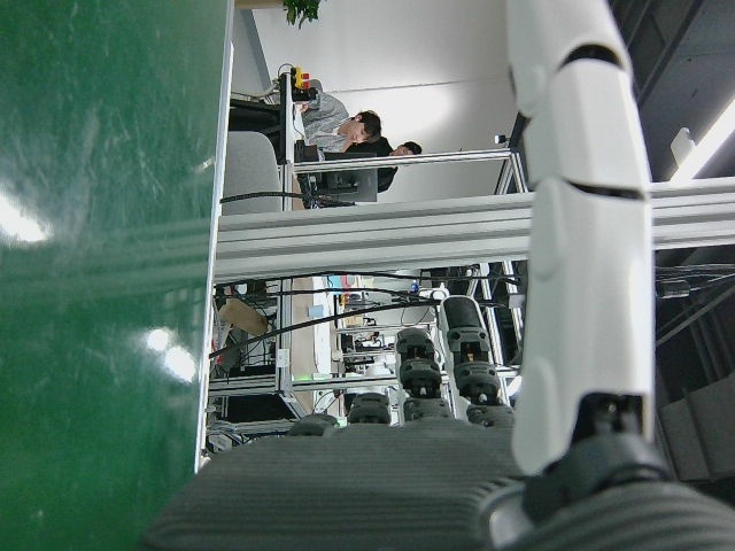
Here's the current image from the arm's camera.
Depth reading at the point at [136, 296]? 9.0 inches.
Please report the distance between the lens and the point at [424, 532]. 2.8 inches.
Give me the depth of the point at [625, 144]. 2.8 inches.
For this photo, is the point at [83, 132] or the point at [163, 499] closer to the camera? The point at [83, 132].
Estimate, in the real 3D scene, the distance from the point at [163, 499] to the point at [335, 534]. 8.1 inches.
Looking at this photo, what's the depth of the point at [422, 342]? 9.7 inches.
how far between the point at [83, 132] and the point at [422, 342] 6.3 inches.
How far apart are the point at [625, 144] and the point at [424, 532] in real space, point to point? 2.3 inches.
